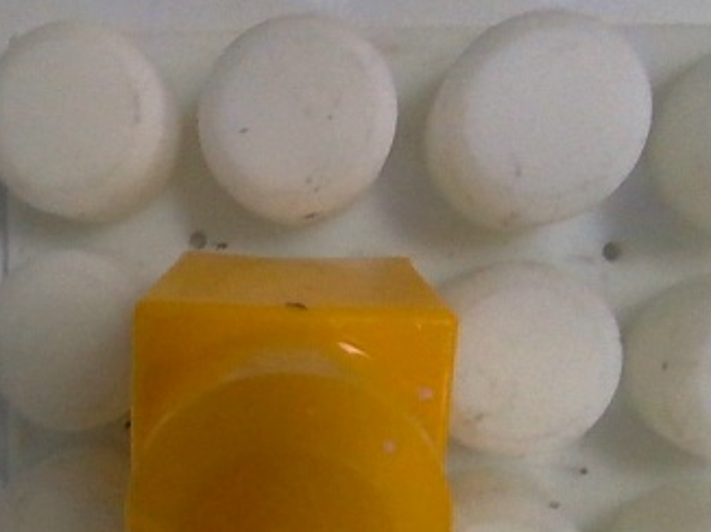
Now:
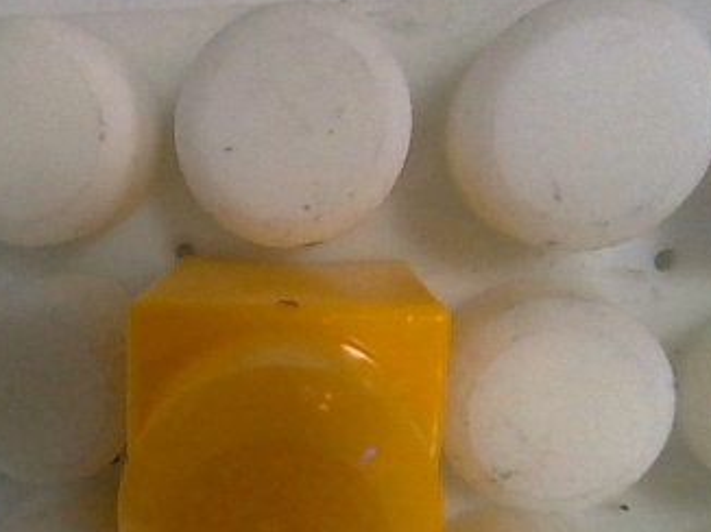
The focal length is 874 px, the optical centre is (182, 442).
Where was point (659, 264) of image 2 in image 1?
[607, 256]
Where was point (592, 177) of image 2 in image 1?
[546, 157]
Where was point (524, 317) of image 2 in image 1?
[492, 279]
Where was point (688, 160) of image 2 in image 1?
[624, 144]
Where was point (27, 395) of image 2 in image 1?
[57, 341]
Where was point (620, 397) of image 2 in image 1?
[574, 348]
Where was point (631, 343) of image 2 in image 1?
[582, 303]
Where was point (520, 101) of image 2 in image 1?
[487, 93]
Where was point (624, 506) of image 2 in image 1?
[581, 466]
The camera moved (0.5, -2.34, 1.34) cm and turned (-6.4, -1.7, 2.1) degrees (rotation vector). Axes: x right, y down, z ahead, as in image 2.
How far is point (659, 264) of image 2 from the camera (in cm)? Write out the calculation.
In image 1: (607, 256)
Lens distortion: small
Without the rotation = (607, 256) rotated by (6.4, 1.7, -2.1) degrees = (645, 130)
Disparity in y = 130 − 264 = -134 px
Pixels from centre = 130 − 442 = -312 px
Depth = (focal length × move down − pixels from centre × move ahead) / disparity = (874 × (-2.34) − (-312) × 1.34) / (-134) = (-2045.16 − (-418.08)) / (-134) = -1627.08 / (-134) = 12.1 cm
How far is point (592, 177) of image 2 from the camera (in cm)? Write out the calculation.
In image 1: (546, 157)
Lens distortion: small
Without the rotation = (546, 157) rotated by (6.4, 1.7, -2.1) degrees = (581, 25)
Disparity in y = 25 − 177 = -152 px
Pixels from centre = 25 − 442 = -417 px
Depth = (focal length × move down − pixels from centre × move ahead) / disparity = (874 × (-2.34) − (-417) × 1.34) / (-152) = (-2045.16 − (-558.78)) / (-152) = -1486.38 / (-152) = 9.8 cm
